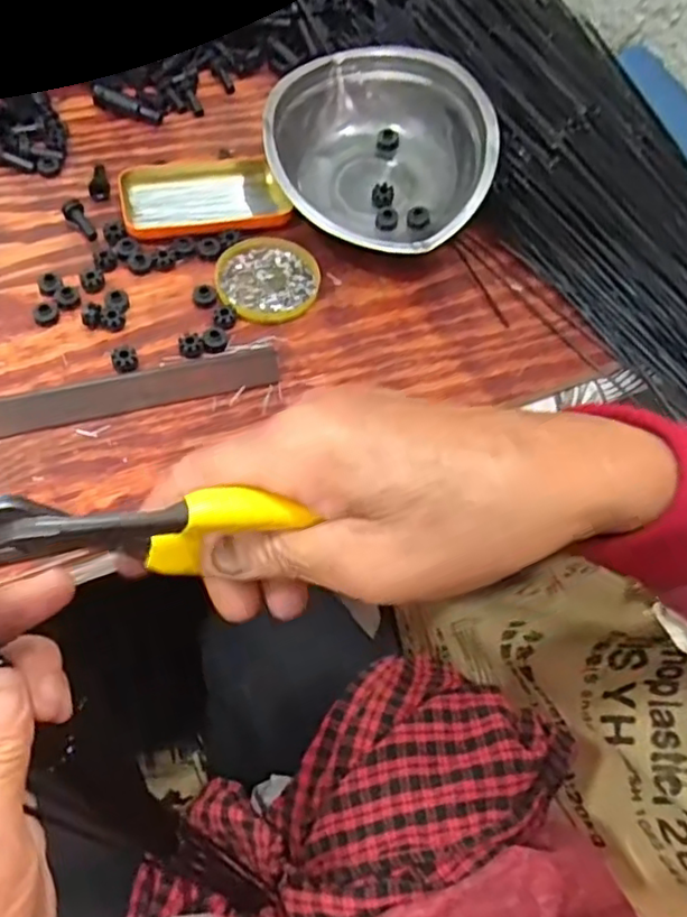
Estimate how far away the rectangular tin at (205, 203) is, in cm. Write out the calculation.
Edge pixels: (120, 207), (282, 190)
Actual size ≈ 14.2 cm
Size in the image = √((282 − 120)² + (207 − 190)²) = 163 px
Focal length ≈ 710 px
Depth = focal length × actual size ÷ size in the image = 710 × 14.2 ÷ 163 = 61.9 cm
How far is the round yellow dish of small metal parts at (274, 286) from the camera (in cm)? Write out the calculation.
Edge pixels: (214, 279), (321, 279)
Actual size ≈ 8.7 cm
Size in the image = 321 − 214 = 107 px
Depth = focal length × actual size ÷ size in the image = 710 × 8.7 ÷ 107 = 57.7 cm
